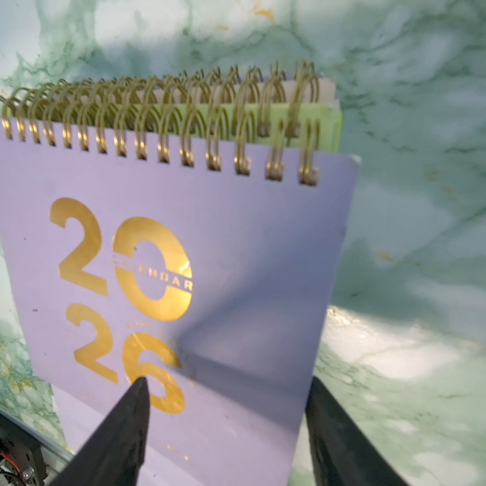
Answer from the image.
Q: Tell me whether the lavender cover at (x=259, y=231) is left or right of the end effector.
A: right
